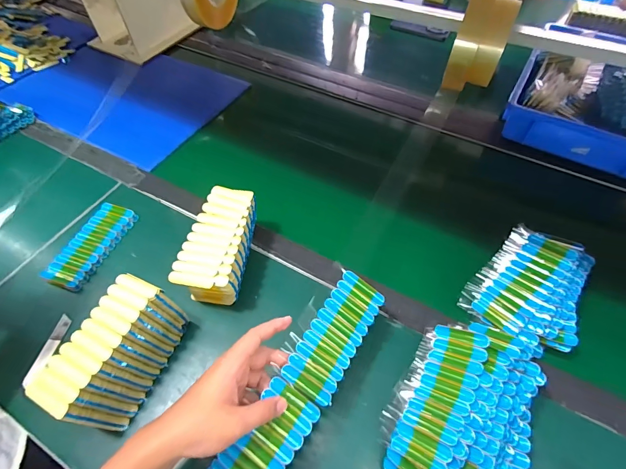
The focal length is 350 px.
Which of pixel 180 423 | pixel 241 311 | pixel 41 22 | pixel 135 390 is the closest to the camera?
pixel 180 423

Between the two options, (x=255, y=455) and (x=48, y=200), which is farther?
(x=48, y=200)

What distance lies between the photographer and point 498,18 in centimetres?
57.3

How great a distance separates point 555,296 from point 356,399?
0.289m

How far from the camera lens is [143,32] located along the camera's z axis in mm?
883

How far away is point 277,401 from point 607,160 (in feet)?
2.362

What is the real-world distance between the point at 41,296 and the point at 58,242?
0.300 feet

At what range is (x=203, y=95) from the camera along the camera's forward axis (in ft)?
2.670

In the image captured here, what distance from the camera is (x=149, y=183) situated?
65.4 cm

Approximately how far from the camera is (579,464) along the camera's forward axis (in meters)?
0.410

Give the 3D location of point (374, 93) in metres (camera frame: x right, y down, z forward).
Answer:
(0.148, -0.339, 0.844)

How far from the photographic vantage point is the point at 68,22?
1.029m

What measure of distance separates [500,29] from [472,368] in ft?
1.774

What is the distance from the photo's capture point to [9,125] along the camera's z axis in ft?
2.373

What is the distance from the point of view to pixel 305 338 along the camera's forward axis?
16.01 inches

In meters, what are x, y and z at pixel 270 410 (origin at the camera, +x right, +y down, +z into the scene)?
(-0.042, 0.176, 0.353)

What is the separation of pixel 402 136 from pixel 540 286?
0.603m

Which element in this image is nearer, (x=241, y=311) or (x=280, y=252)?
(x=241, y=311)

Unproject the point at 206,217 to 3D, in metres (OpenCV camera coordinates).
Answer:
(-0.155, -0.025, 0.511)

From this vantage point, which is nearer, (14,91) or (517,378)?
(517,378)

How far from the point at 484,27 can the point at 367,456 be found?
66.6 centimetres

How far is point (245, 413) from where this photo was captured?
33.9cm

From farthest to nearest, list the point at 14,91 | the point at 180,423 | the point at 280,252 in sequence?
the point at 14,91 > the point at 280,252 > the point at 180,423
